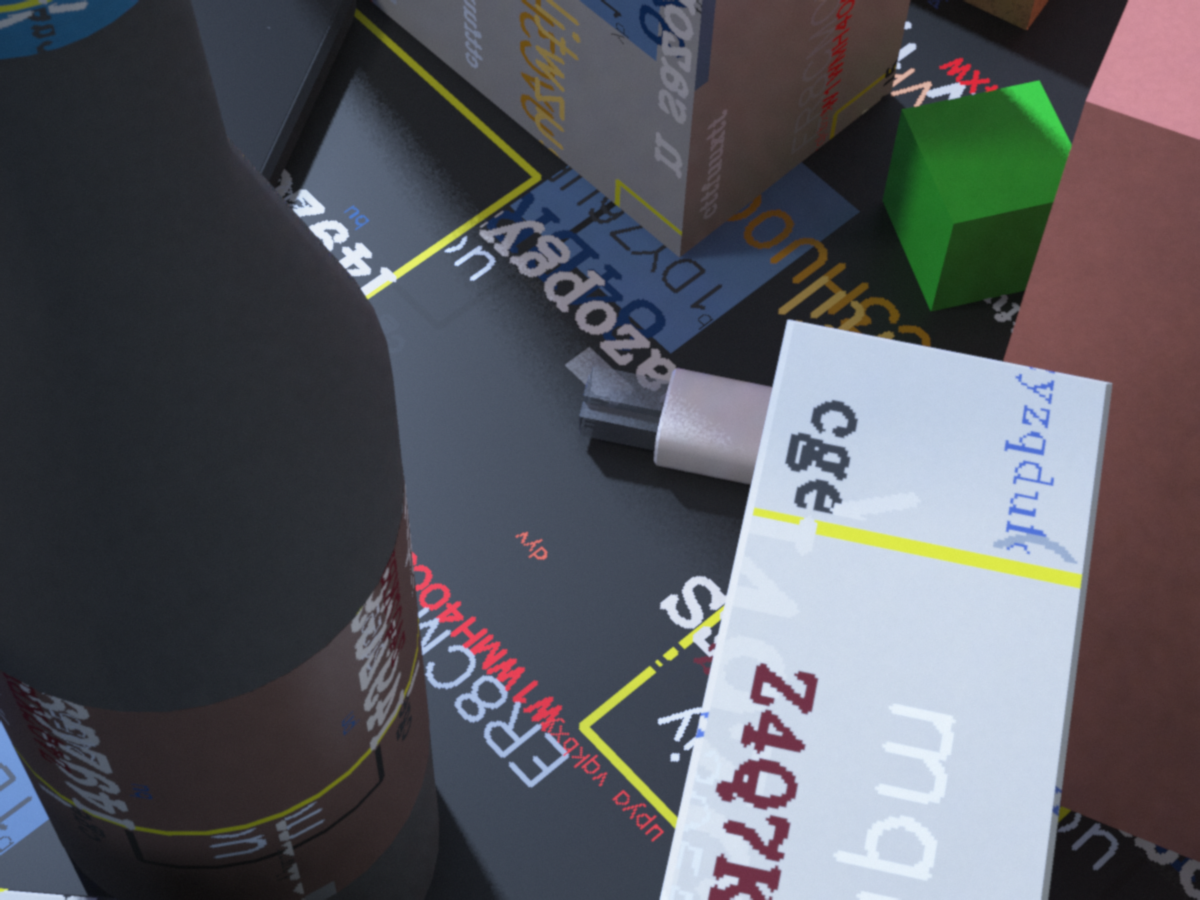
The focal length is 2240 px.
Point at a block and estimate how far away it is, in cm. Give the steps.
Location: (975, 190)
Edge pixels: (960, 97), (1004, 294)
Span in pixels = sqrt((1004 - 960)^2 + (294 - 97)^2) = 202 px
Actual span: about 4.0 cm
Distance from the camera = focal length * actual span / span in pixels = 2240 * 4.0 / 202 = 44.4 cm
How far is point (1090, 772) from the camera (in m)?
0.372
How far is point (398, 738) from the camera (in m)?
0.315
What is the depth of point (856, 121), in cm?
46.5
